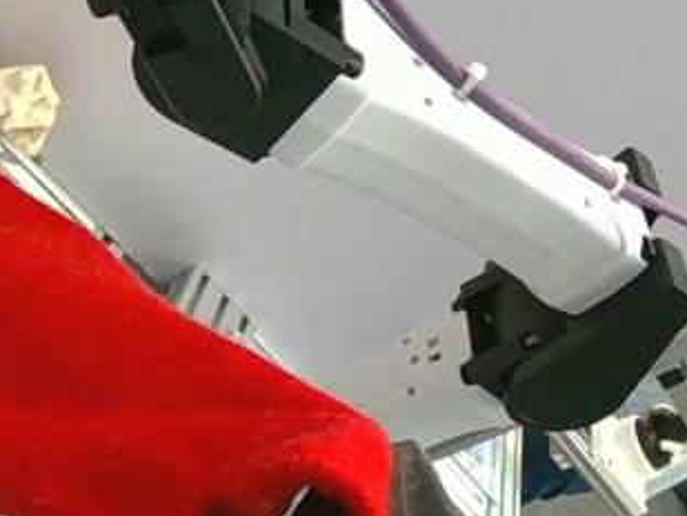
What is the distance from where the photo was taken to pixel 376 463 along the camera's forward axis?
0.396 feet

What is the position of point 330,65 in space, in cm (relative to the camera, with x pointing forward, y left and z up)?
(34.2, 0.4, 6.7)

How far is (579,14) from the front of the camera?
72.9 centimetres

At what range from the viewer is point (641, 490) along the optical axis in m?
1.545

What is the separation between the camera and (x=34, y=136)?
86.1 cm

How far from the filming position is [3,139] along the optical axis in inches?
32.47

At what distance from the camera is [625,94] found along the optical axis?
2.496 feet

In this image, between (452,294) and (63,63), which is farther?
(452,294)

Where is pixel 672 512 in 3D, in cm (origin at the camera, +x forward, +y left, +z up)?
(450.1, -160.7, -124.2)

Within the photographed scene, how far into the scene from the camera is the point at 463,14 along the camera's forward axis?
0.741 m

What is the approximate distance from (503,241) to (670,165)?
423 mm

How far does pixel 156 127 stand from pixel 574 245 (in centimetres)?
53.1

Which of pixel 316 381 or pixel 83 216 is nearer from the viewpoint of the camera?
pixel 83 216

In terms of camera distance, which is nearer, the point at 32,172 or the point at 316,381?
the point at 32,172

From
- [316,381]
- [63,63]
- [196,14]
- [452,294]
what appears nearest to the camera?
[196,14]

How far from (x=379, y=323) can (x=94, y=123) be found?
330mm

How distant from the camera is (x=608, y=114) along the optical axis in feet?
2.535

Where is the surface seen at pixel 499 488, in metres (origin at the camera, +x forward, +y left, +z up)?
(1.256, -0.210, -0.309)

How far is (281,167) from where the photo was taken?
2.882ft

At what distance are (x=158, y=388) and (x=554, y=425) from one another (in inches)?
15.33

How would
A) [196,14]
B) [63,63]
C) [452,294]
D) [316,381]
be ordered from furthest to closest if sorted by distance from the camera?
[316,381]
[452,294]
[63,63]
[196,14]

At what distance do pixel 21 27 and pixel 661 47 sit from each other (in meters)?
0.526

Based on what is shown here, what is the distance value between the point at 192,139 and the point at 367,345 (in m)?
0.275
